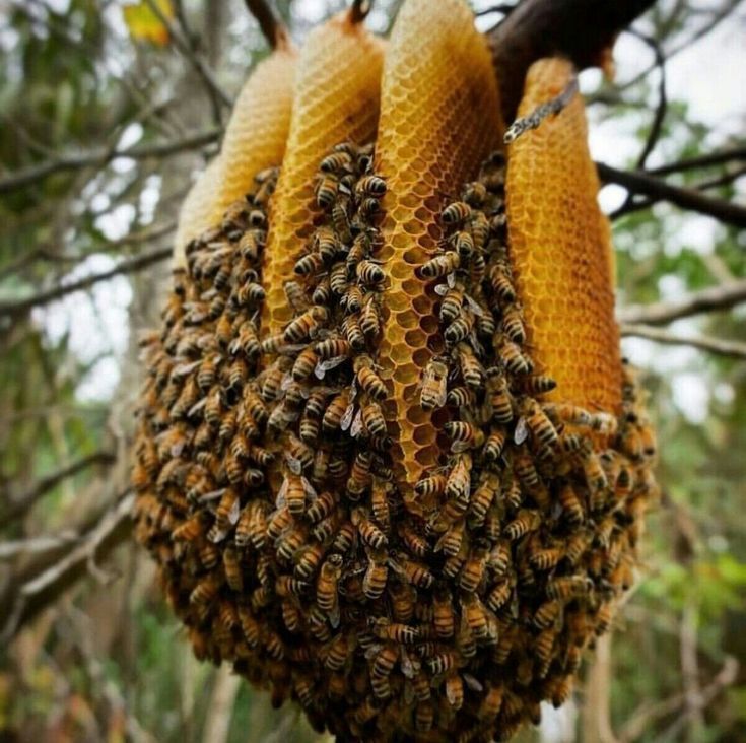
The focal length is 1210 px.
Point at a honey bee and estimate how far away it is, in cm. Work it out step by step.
Position in the image: (498, 396)
Opposite edges: (493, 366), (504, 422)
Size in the image = √((504 - 493)² + (422 - 366)²) = 57 px
True size ≈ 1.4 cm
Distance from the camera = focal length × true size / size in the image = 1210 × 1.4 / 57 = 29.7 cm
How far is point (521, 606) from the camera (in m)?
0.31
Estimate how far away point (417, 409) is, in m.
0.30
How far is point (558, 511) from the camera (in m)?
0.31
